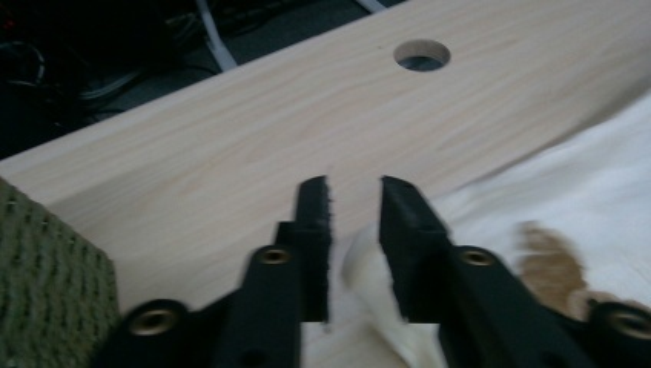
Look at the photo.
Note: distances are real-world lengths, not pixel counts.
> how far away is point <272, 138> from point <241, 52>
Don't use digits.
One hundred forty centimetres
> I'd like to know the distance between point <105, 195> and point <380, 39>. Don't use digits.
Twenty-seven centimetres
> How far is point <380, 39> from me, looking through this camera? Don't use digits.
Thirty-two centimetres
